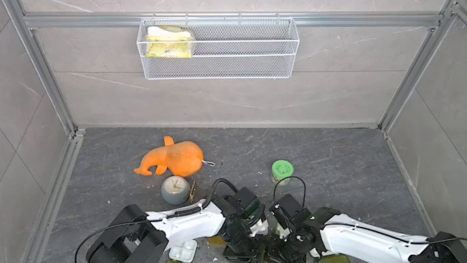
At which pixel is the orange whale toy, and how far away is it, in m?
(185, 158), 1.030 m
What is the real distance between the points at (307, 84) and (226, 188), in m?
0.51
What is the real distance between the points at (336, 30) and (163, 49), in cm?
52.1
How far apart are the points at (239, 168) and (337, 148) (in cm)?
36.7
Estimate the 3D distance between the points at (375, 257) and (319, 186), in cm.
53.7
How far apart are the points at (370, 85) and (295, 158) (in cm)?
36.0
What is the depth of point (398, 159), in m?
1.21
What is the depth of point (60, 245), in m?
0.95
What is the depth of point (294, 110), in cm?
120.8
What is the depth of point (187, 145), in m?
1.07
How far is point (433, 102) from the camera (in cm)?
101.7
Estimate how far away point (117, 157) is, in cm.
114.7
